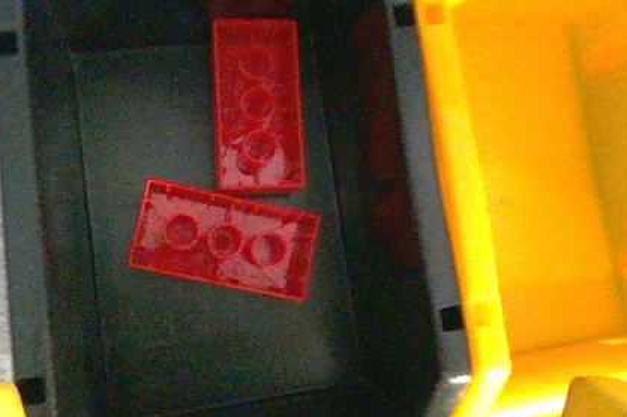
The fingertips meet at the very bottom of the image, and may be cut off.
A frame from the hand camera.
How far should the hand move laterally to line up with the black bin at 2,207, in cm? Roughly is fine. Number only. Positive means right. -7
